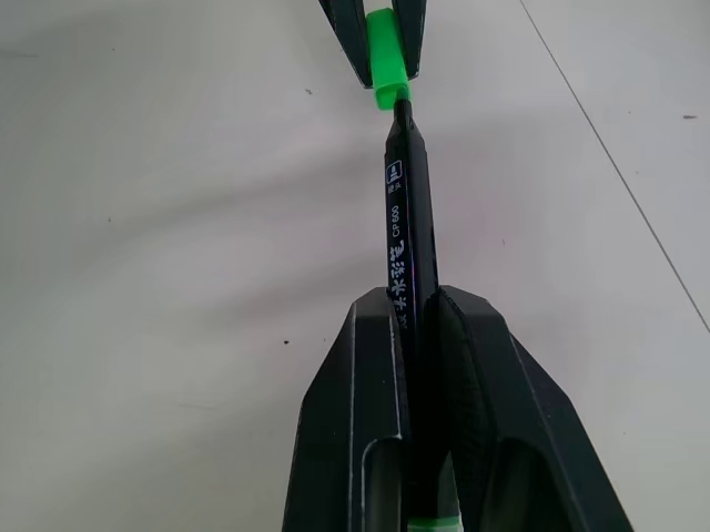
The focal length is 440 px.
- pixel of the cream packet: not found
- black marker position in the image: (407, 221)
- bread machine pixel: no bread machine in this image
